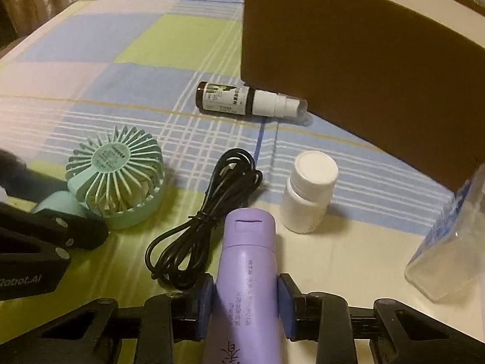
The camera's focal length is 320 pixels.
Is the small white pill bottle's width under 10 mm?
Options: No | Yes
No
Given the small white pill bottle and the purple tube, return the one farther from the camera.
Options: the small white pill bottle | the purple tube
the small white pill bottle
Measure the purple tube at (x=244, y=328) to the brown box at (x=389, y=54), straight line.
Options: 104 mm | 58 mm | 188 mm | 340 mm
188 mm
